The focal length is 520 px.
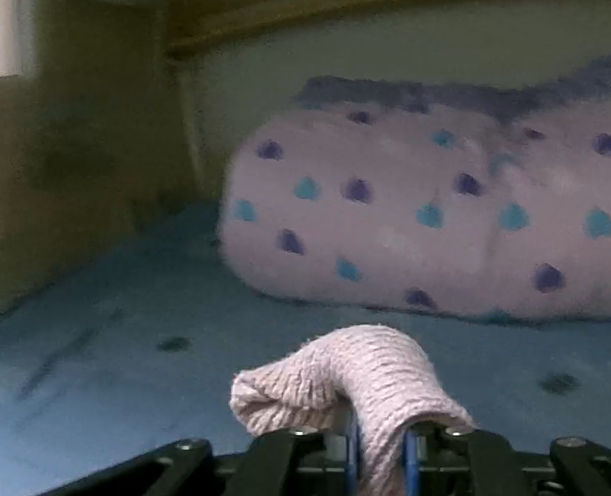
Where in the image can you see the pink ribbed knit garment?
(367, 383)

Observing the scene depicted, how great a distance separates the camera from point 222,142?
1.60m

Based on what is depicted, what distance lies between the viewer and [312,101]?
3.182 ft

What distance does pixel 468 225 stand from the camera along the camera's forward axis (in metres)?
0.69

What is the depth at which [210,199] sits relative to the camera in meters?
1.67

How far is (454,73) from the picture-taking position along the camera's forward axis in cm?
122.6

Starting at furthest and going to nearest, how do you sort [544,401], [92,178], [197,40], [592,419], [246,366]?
[197,40], [92,178], [246,366], [544,401], [592,419]

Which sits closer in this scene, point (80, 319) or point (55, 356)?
point (55, 356)

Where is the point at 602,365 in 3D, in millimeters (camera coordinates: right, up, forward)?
(367, -144, 555)

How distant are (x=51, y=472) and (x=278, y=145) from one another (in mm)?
616

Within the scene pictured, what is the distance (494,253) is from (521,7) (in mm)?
788

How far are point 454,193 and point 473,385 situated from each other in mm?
279

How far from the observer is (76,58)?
1140 mm

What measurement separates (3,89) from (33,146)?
0.16 m

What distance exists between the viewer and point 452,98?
0.85 m

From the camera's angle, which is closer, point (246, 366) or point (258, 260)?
point (246, 366)

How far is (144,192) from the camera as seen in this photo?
4.770 feet

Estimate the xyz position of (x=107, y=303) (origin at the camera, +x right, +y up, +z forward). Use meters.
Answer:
(-0.436, -0.114, 1.070)
